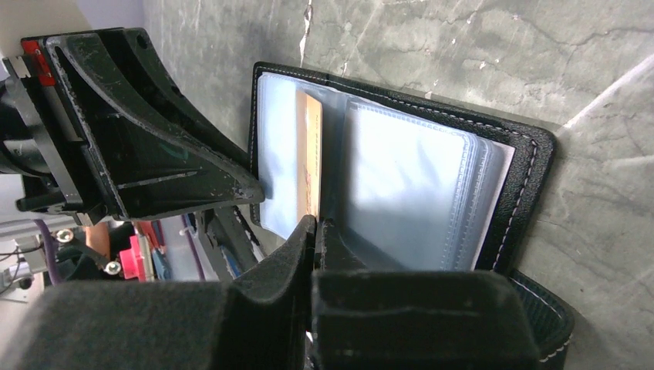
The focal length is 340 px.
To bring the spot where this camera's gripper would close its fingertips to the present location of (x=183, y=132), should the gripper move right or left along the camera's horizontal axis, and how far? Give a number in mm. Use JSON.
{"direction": "left", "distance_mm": 78}

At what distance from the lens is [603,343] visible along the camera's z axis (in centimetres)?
8.2

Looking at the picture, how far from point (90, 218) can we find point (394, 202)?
164 mm

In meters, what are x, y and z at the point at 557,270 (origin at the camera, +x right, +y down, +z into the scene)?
(0.060, 0.023, 0.088)

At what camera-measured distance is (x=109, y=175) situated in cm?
17.9

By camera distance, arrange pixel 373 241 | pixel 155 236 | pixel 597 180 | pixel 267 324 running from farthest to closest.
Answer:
pixel 155 236 > pixel 373 241 > pixel 597 180 > pixel 267 324

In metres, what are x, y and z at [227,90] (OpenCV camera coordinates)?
(-0.085, -0.075, 0.271)

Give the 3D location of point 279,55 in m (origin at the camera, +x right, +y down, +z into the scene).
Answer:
(-0.031, -0.073, 0.191)

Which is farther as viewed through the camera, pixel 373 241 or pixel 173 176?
pixel 173 176

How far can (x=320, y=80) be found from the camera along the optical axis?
157 millimetres

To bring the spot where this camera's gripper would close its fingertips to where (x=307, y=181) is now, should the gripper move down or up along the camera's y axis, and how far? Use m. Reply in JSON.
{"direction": "up", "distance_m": 0.020}

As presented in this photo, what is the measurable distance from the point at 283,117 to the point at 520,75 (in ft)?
0.377

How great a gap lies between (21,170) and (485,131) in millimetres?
242

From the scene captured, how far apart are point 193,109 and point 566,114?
0.625ft

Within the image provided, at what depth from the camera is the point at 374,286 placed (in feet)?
0.109

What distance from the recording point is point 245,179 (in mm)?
194

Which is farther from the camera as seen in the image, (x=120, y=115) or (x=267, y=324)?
(x=120, y=115)

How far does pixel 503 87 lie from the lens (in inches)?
3.62

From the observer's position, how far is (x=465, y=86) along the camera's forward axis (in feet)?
0.332

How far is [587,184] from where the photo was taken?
79mm

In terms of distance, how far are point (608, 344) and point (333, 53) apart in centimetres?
13.8

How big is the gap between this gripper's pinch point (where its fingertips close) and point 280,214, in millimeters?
51

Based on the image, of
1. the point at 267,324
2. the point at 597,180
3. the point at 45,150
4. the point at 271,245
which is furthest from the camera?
the point at 271,245

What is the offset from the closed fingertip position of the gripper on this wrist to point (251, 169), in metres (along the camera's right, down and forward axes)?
(-0.045, -0.027, 0.060)

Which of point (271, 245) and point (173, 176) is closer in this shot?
point (173, 176)

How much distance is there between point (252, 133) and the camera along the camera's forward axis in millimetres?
201

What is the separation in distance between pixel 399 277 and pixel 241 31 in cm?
23.8
